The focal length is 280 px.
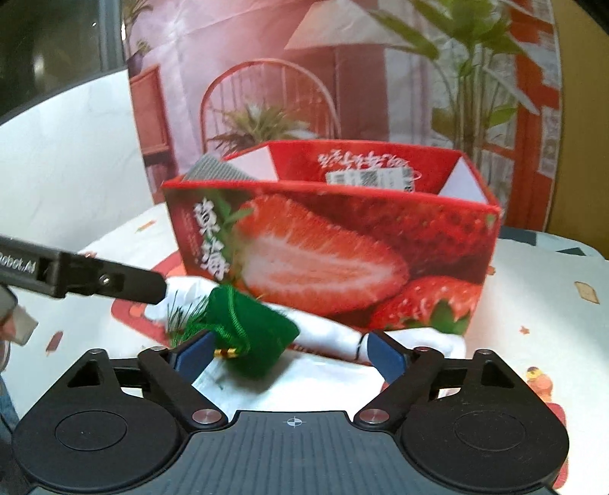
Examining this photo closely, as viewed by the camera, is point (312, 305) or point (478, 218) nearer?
point (478, 218)

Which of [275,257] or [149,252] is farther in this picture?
[149,252]

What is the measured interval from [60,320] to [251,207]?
31.8cm

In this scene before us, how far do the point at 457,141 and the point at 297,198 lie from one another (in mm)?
484

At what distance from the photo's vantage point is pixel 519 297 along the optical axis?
0.250 metres

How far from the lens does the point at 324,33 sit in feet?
1.549

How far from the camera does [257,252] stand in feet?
0.850

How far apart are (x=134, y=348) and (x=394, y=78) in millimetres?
645

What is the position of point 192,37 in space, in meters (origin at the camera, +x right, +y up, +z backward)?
(-0.280, 0.652, -0.588)

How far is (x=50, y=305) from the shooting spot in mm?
326

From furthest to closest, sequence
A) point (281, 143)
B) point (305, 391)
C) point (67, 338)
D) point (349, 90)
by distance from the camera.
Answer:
1. point (349, 90)
2. point (281, 143)
3. point (67, 338)
4. point (305, 391)

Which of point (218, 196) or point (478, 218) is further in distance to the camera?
point (218, 196)

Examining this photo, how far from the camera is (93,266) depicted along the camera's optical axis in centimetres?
15.3

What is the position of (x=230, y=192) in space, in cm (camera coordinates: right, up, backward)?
(-5.1, 6.2, -23.7)

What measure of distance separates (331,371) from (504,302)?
0.704 feet

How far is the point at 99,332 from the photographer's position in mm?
274

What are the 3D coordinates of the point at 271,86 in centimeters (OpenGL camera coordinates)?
(-4.6, 43.6, -59.9)

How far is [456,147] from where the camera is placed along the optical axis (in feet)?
1.607

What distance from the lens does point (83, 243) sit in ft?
3.459

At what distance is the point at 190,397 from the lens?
0.064 metres

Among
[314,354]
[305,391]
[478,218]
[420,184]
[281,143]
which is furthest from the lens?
[281,143]

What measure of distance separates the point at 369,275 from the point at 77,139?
1.294 metres

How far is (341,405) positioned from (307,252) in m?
0.123
